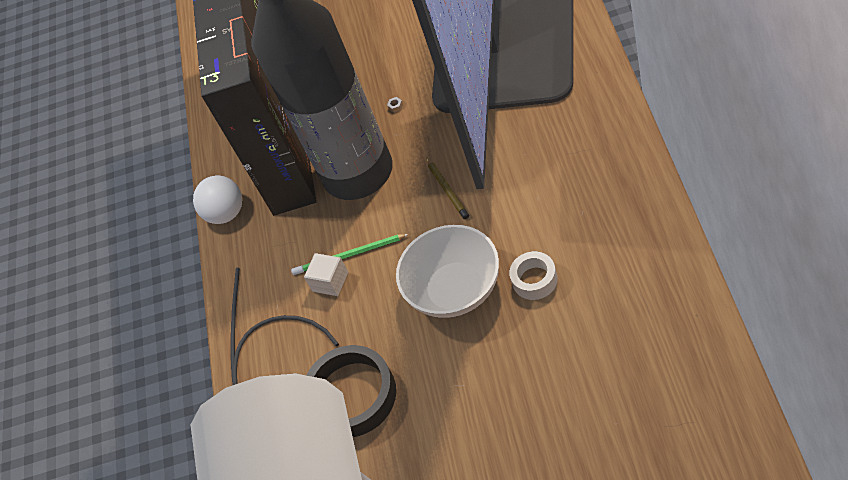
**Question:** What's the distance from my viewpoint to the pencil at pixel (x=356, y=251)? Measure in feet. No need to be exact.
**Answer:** around 4 ft

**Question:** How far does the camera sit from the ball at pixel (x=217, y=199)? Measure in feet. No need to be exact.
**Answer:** around 4 ft

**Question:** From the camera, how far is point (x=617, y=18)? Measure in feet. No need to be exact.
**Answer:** around 8 ft

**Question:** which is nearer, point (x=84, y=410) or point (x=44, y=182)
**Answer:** point (x=84, y=410)

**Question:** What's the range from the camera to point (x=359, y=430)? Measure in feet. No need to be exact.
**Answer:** around 4 ft

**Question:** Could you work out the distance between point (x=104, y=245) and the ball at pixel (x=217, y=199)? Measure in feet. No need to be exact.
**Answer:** around 4 ft

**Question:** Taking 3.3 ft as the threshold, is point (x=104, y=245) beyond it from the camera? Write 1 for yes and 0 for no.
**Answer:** 1

